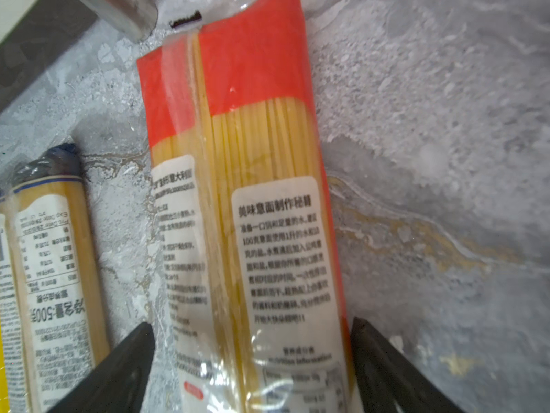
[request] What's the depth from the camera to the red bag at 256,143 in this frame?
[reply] 92 millimeters
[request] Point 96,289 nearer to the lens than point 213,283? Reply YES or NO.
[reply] NO
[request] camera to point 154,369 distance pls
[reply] 137 millimeters
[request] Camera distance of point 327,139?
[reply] 109 millimeters
